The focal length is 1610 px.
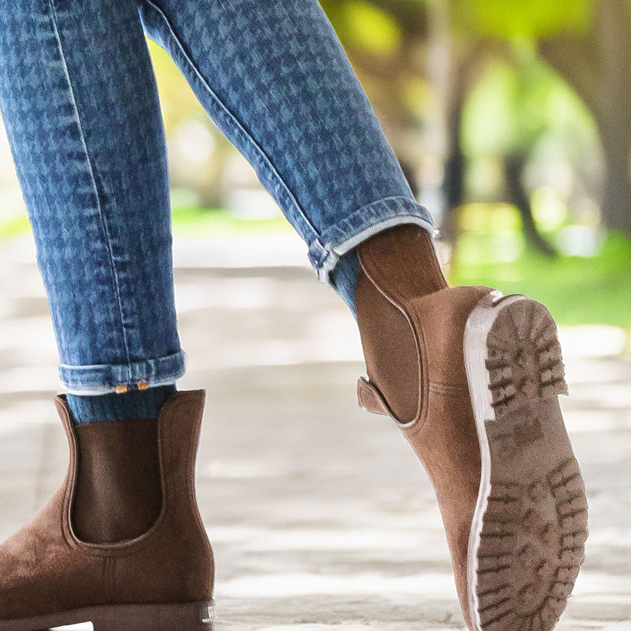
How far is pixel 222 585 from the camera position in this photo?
2.38 meters

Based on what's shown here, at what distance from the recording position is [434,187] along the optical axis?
2113 centimetres

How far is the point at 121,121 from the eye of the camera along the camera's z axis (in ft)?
6.31

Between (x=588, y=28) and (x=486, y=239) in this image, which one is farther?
(x=486, y=239)

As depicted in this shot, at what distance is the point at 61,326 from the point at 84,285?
7 centimetres

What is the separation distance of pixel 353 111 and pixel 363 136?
0.11 ft

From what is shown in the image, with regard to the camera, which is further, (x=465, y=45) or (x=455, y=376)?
(x=465, y=45)

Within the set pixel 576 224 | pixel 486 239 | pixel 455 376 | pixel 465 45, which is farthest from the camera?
pixel 576 224

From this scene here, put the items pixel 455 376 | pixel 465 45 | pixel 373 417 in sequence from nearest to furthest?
pixel 455 376 → pixel 373 417 → pixel 465 45

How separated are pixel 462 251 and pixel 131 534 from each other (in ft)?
57.2

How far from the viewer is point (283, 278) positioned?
15287mm

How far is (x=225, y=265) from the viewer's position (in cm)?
1812

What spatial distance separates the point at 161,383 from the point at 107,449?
105mm

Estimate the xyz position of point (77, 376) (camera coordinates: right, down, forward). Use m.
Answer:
(-0.29, 0.07, 1.95)

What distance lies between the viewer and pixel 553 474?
69.6 inches

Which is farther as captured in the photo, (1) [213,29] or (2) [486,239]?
(2) [486,239]

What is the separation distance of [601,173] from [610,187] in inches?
93.2

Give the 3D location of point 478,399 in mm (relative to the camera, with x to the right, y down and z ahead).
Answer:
(176, 90, 1757)

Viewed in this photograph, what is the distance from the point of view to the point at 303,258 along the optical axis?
66.6 feet

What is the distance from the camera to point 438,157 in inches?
561

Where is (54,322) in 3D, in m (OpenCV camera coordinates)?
(-0.33, 0.01, 2.01)

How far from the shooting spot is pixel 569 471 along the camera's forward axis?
5.84ft

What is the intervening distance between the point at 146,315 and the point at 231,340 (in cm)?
631
